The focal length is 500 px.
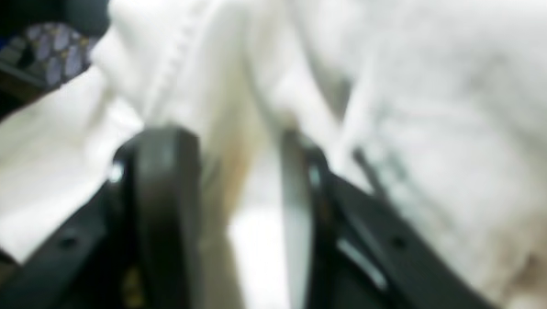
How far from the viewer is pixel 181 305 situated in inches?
3.63

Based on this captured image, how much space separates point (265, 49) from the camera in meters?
0.12

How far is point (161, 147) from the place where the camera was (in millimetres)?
92

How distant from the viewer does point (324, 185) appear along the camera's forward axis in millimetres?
95

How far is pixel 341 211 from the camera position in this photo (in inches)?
3.58

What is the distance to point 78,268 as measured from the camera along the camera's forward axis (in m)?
0.07

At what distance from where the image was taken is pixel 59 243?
3.16 inches
